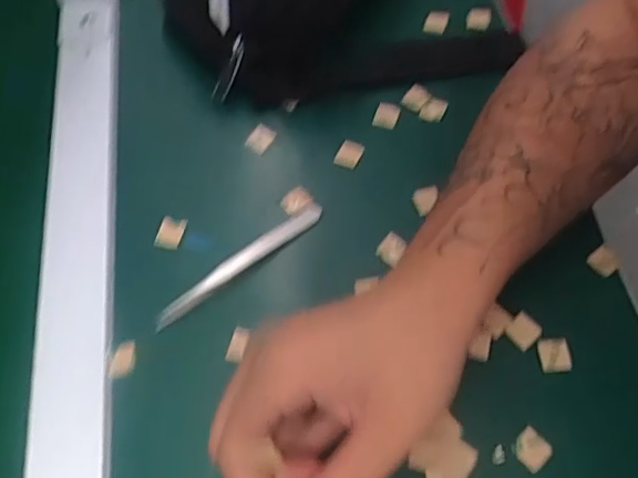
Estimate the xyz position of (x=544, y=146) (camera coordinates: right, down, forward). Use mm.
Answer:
(119, -49, 341)

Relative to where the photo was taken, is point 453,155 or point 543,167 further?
point 453,155

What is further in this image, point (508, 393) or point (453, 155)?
point (453, 155)

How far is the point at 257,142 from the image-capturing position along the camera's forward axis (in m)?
0.446

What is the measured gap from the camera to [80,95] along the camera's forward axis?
52.4 centimetres

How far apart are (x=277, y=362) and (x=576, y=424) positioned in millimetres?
175

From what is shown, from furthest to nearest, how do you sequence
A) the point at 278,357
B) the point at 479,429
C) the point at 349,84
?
the point at 349,84 > the point at 479,429 > the point at 278,357

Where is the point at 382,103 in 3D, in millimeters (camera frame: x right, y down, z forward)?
(45, -95, 452)

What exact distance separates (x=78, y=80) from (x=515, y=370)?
1.302 ft

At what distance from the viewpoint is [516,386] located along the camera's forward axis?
0.347 m

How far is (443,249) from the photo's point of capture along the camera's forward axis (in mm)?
305

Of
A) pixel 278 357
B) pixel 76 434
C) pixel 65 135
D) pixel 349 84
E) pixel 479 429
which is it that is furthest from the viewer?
pixel 76 434

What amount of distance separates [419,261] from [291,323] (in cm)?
7.0

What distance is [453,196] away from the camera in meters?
0.335

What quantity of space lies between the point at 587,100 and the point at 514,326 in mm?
131

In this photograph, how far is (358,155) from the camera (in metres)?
0.432

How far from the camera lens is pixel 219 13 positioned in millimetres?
440

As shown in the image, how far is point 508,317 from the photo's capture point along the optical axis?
36.5 centimetres

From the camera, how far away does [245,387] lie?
0.877 feet

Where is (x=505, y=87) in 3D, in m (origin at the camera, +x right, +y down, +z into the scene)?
(0.108, -0.087, 0.373)

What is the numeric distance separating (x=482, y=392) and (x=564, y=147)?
0.136 meters

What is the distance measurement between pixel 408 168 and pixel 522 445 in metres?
0.218

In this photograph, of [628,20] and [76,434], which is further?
[76,434]
